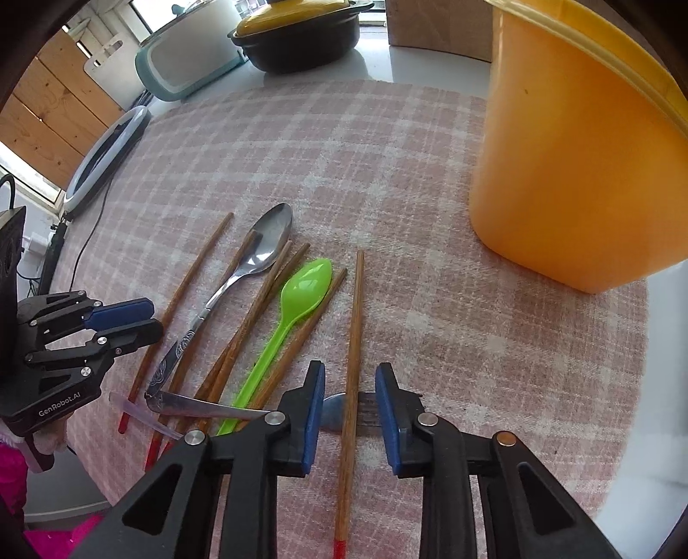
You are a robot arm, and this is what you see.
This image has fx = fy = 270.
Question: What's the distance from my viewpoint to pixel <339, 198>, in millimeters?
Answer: 169mm

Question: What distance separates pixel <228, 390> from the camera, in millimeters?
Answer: 149mm

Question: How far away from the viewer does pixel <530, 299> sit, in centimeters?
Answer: 13.1cm

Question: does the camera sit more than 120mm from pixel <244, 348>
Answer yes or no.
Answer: Yes

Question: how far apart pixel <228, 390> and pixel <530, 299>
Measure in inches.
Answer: 7.7in

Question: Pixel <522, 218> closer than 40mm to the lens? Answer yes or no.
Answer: No

